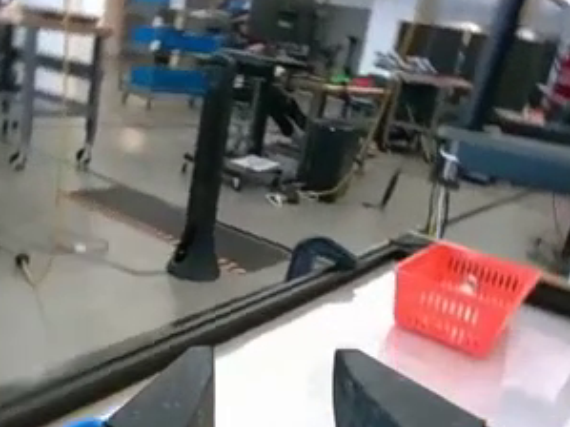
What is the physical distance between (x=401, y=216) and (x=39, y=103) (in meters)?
2.960

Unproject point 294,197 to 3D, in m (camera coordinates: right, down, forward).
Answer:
(0.061, -0.120, 4.945)

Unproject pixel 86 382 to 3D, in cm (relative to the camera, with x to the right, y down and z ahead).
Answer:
(-13.0, 11.0, 38.7)

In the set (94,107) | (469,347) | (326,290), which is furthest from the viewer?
(94,107)

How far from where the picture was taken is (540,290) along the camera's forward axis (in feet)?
2.544

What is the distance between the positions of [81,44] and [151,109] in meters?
1.364

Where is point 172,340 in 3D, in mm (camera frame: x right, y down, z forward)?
(-88, 98, 468)

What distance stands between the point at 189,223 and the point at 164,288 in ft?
1.237

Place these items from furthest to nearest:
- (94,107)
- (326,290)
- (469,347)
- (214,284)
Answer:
(94,107), (214,284), (326,290), (469,347)

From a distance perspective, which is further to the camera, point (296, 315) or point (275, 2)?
point (275, 2)

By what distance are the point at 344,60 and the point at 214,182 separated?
99.09 inches

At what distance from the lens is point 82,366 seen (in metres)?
0.404

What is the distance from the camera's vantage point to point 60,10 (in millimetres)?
4287

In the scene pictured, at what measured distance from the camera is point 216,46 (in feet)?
15.834

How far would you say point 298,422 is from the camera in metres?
0.410

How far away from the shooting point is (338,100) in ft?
17.748

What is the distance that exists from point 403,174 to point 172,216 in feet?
9.011

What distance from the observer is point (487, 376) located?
1.742 ft

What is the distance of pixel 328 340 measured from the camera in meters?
0.543

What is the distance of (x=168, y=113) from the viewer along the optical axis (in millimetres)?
6141

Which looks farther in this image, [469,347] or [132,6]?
[132,6]

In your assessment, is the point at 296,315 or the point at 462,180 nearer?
the point at 296,315

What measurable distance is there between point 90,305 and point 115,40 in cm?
299.3
